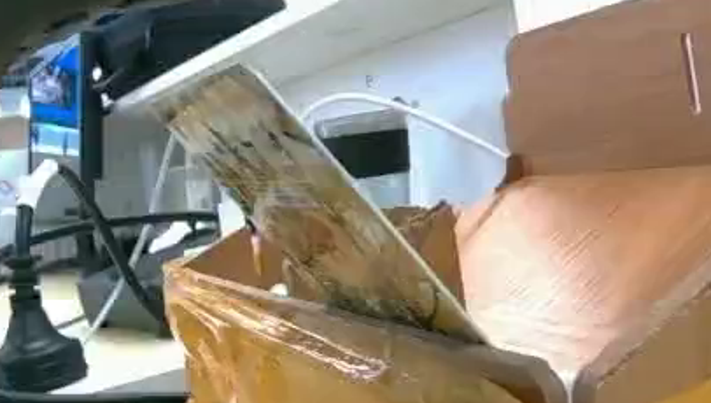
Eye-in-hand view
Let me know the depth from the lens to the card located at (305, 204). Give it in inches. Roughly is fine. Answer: About 5 in from the camera.
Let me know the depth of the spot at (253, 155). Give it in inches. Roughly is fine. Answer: About 5 in from the camera.
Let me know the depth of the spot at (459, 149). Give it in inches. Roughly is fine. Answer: About 30 in from the camera.
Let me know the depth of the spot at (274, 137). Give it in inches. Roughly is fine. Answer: About 4 in from the camera.
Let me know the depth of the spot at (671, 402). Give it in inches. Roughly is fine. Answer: About 3 in from the camera.
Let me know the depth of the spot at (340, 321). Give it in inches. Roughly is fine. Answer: About 6 in from the camera.
